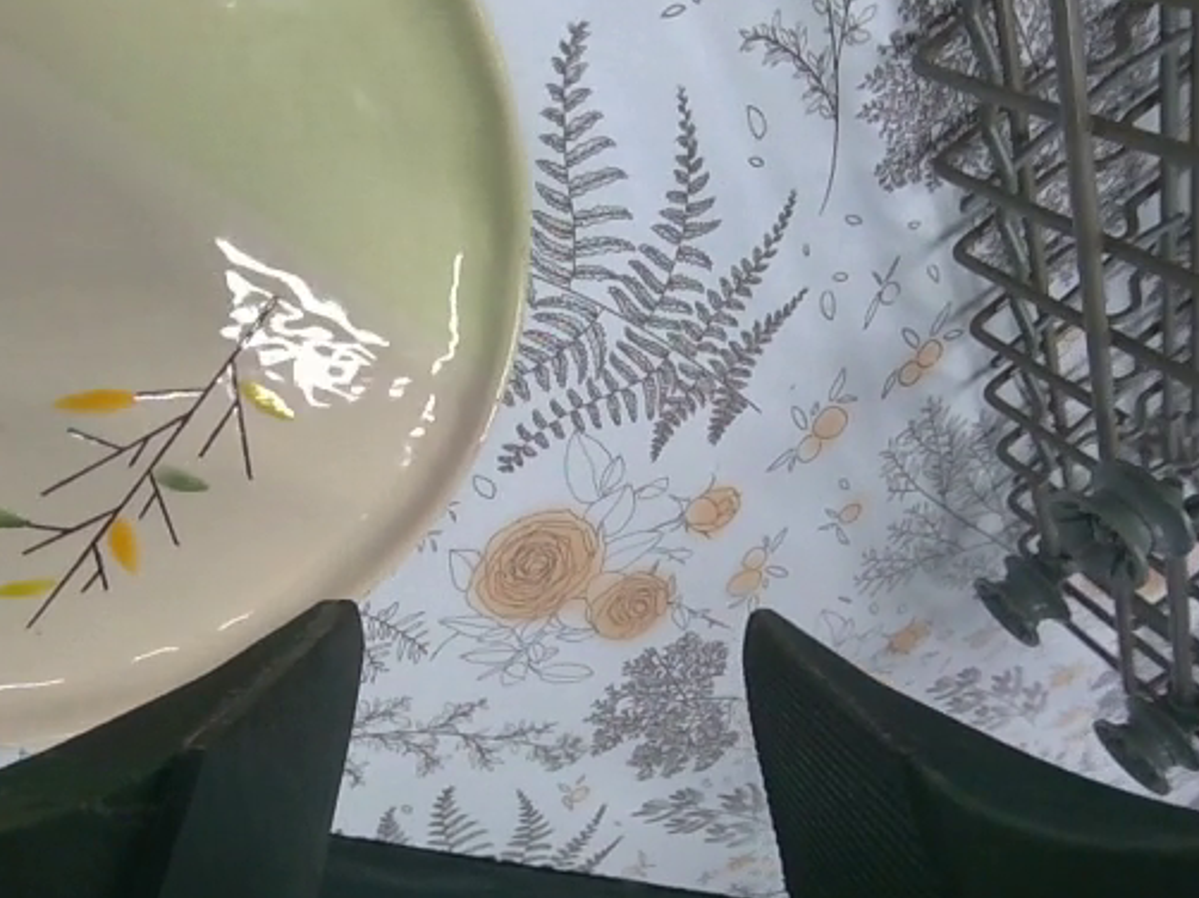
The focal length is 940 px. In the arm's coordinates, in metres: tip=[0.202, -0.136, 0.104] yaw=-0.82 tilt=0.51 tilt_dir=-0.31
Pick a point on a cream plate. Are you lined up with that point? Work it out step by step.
Cream plate: at (165, 199)
Where the gripper would land: (376, 382)
Error right in the image ~ -0.036 m
Error up in the image ~ 0.047 m
Image right, in the arm's axes = (cos(yaw), sin(yaw)) = (cos(-0.82), sin(-0.82)) = (0.682, -0.731)
Image up, in the arm's axes = (-sin(yaw), cos(yaw)) = (0.731, 0.682)
Move = error right * image right + error up * image up = -0.036 * (0.682, -0.731) + 0.047 * (0.731, 0.682) = (0.010, 0.058) m
Goal = tip + move = (0.202, -0.136) + (0.010, 0.058) = (0.212, -0.078) m
Distance to move = sqrt(0.010**2 + 0.058**2) = 0.059 m
Lined up (within 0.02 m)? 0.059 >= 0.02, so no
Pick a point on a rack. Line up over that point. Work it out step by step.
Rack: at (1135, 80)
Where the gripper would land: (376, 382)
Error right in the image ~ 0.212 m
Error up in the image ~ 0.050 m
Image right, in the arm's axes = (cos(yaw), sin(yaw)) = (cos(-0.82), sin(-0.82)) = (0.682, -0.731)
Image up, in the arm's axes = (-sin(yaw), cos(yaw)) = (0.731, 0.682)
Move = error right * image right + error up * image up = 0.212 * (0.682, -0.731) + 0.050 * (0.731, 0.682) = (0.181, -0.121) m
Goal = tip + move = (0.202, -0.136) + (0.181, -0.121) = (0.383, -0.257) m
Distance to move = sqrt(0.181**2 + (-0.121)**2) = 0.218 m
Lined up before moving (within 0.02 m)? 0.218 >= 0.02, so no
